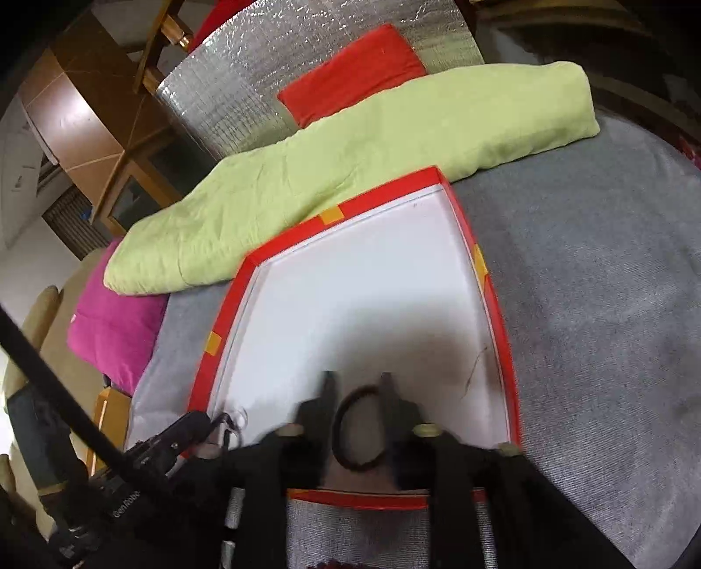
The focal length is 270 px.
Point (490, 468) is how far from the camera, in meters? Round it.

0.06 m

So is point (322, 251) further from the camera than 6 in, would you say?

Yes

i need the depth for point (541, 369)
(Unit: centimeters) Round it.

12 cm

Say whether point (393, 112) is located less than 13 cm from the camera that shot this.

No

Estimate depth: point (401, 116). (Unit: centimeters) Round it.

26 cm

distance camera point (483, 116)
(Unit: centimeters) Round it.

21 cm

